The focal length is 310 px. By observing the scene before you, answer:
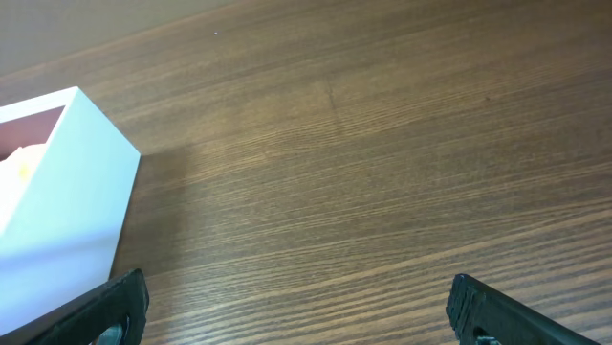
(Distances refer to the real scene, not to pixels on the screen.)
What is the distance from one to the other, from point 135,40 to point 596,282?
0.636 meters

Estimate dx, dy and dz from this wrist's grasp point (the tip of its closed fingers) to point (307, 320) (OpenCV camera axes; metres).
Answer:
(0.003, 0.061, 0.104)

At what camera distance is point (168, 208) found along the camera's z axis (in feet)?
0.918

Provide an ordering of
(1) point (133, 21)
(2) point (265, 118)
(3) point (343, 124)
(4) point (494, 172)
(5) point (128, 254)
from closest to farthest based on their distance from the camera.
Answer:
(4) point (494, 172) < (5) point (128, 254) < (3) point (343, 124) < (2) point (265, 118) < (1) point (133, 21)

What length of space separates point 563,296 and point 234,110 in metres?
0.316

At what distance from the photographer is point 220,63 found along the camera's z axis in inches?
16.33

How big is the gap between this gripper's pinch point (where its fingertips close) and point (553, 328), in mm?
60

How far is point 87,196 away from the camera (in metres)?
0.241

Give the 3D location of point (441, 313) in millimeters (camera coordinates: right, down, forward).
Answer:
(83, 85, 185)

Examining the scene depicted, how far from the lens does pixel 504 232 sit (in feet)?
0.676

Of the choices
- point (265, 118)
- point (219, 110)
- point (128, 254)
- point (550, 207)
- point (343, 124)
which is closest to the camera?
point (550, 207)

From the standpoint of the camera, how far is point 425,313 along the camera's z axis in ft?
0.613

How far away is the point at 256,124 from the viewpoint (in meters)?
0.325

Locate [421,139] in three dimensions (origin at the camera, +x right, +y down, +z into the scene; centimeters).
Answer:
(10.2, -2.8, 26.8)

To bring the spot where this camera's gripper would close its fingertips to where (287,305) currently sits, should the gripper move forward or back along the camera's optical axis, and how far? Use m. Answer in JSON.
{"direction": "forward", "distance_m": 0.112}

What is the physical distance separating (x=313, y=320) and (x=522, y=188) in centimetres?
17.5

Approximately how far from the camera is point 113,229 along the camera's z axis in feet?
0.861

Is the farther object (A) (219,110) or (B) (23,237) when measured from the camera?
(A) (219,110)

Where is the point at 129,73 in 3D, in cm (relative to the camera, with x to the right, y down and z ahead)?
(-25.6, -14.4, 45.3)

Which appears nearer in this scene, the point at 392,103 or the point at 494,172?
the point at 494,172

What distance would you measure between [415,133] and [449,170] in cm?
4.6

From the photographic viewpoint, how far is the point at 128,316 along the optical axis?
3.30 inches

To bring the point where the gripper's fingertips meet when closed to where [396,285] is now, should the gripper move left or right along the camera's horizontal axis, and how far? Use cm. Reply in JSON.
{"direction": "right", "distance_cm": 6.1}

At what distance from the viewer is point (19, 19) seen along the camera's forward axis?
498 mm

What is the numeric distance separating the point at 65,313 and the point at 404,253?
7.53 inches

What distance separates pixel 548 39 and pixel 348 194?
268 mm

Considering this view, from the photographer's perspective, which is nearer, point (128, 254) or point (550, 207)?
point (550, 207)
